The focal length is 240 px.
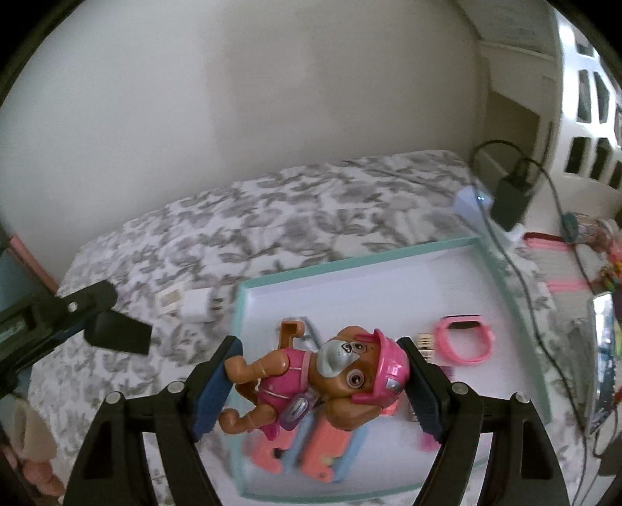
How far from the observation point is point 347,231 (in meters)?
0.323

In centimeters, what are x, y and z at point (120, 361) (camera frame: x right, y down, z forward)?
(-30.8, 13.7, 26.6)

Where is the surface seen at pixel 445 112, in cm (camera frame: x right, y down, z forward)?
(28.5, -35.6, 37.8)

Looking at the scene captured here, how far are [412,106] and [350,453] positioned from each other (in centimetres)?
57.6

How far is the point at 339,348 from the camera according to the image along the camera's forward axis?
8.6 centimetres

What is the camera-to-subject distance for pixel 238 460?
0.154m

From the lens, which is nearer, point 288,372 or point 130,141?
point 288,372

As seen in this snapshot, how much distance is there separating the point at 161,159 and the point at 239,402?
0.574 metres

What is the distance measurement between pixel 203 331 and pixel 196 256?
0.144m

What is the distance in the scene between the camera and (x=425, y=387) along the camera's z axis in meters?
0.073

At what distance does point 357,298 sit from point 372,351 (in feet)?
0.568

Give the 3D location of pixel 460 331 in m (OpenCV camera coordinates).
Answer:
(0.148, 0.057, 0.207)

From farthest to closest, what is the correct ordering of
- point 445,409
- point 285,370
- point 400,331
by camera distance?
point 400,331
point 285,370
point 445,409

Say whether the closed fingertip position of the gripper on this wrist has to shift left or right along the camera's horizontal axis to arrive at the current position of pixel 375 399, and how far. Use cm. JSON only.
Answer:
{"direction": "right", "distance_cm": 2.1}

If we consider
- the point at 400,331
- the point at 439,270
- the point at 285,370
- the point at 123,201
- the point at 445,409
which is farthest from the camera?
the point at 123,201

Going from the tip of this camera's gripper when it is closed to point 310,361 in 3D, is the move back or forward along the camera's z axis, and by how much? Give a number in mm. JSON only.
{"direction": "back", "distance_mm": 39}

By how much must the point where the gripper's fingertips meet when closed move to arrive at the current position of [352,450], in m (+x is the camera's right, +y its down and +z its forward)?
(0.029, 0.106, 0.025)

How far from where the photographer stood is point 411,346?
3.76 inches

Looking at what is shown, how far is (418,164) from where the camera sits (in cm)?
39.7

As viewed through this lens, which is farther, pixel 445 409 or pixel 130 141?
pixel 130 141

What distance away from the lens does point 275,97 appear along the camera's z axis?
37.9cm

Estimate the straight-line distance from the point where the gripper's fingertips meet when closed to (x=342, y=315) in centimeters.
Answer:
12.3

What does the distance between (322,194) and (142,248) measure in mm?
408

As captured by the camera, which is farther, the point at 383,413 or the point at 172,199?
the point at 172,199

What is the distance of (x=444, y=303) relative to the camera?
230mm

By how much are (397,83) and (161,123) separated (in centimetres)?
52.3

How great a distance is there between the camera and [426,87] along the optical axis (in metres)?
0.342
